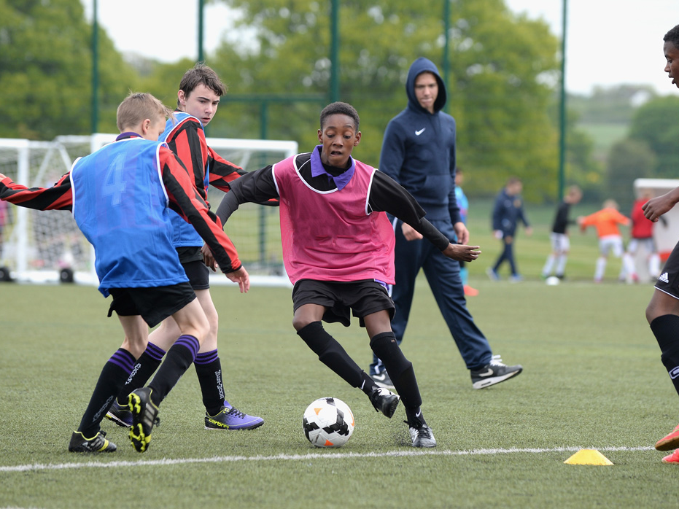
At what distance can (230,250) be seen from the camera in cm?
807

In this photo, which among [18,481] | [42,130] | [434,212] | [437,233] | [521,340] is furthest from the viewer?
[42,130]

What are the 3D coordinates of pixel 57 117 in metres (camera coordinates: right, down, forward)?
(-8.05, -3.93, 52.12)

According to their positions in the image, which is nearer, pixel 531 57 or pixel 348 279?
pixel 348 279

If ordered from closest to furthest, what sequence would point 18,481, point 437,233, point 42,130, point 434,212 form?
1. point 18,481
2. point 437,233
3. point 434,212
4. point 42,130

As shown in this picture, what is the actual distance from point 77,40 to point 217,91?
175 feet

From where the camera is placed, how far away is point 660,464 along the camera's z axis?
8.00 meters

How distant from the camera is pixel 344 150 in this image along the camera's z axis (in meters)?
8.72

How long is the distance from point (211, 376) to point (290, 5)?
5119 centimetres

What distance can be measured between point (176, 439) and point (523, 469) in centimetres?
192

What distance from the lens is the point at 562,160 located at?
38.9m

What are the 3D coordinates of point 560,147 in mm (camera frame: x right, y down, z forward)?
(4752, -2298, 39124)

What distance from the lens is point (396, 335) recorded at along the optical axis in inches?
500

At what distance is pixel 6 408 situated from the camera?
1011 cm

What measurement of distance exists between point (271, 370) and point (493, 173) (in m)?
30.8

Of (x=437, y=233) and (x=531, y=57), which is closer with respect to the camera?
(x=437, y=233)

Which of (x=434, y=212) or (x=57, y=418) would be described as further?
(x=434, y=212)

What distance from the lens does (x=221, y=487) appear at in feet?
22.5

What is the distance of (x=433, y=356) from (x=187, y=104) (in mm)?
6094

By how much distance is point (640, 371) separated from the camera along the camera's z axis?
545 inches

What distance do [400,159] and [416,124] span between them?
29 cm

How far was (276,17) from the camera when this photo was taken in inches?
2371

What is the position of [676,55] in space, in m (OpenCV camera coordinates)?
(1.56, -0.92, 8.40)
